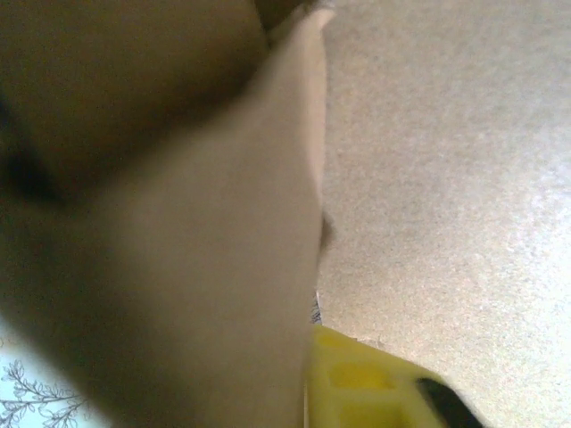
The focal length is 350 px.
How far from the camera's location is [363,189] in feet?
0.61

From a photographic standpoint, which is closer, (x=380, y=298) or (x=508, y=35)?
(x=380, y=298)

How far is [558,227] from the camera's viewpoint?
185mm

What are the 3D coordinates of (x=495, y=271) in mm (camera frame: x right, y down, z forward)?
(109, 30, 182)

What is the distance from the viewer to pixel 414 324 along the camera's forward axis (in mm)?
178

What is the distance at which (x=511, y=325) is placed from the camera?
7.00 inches

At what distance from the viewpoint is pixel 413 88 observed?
0.20 m

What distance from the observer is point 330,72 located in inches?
7.69

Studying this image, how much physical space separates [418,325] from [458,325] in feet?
0.07

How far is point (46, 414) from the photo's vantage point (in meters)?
0.17

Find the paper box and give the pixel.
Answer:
(205,267)

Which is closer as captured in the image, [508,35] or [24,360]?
[24,360]

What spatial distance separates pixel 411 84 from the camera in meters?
0.20

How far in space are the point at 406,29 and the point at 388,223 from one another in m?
0.12

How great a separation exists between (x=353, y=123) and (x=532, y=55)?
0.373 feet

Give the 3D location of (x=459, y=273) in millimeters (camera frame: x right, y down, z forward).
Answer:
(90, 31, 182)

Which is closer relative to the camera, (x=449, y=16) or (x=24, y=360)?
(x=24, y=360)

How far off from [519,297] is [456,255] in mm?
39
